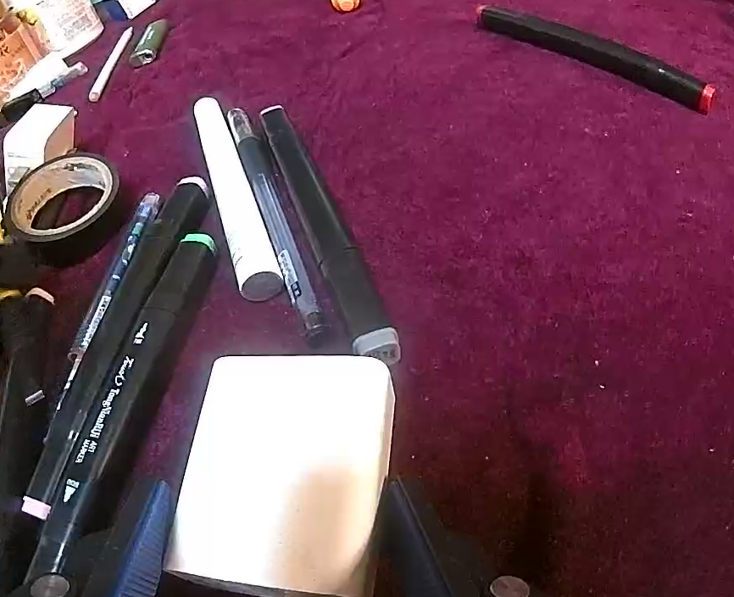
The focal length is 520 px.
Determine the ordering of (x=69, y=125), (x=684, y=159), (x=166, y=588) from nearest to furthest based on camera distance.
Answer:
1. (x=166, y=588)
2. (x=684, y=159)
3. (x=69, y=125)

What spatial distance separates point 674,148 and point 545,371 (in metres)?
0.132

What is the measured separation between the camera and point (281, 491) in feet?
0.350

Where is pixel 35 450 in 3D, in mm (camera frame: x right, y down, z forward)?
(-105, 48, 137)

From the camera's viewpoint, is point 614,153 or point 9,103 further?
point 9,103

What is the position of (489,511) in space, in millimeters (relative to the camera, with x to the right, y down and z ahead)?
(32, 51, 118)

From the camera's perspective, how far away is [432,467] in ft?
0.420

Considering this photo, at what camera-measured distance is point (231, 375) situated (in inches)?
4.95

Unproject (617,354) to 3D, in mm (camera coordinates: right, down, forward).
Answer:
(74, 14, 140)

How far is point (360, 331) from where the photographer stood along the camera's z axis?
0.471ft

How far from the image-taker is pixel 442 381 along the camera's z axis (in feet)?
0.471

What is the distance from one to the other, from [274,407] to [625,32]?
0.308 metres

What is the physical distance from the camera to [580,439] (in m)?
0.126

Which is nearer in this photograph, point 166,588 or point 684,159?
point 166,588

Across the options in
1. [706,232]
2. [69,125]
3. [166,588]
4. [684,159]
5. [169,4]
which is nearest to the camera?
[166,588]

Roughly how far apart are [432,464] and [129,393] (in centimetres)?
9.0

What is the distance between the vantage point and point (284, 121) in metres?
0.219

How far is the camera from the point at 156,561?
91 mm

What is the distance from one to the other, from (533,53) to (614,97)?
5.6 cm

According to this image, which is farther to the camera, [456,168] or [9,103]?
[9,103]

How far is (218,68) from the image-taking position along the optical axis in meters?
0.303

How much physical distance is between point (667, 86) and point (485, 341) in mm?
179

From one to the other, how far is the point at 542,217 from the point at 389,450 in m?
0.104
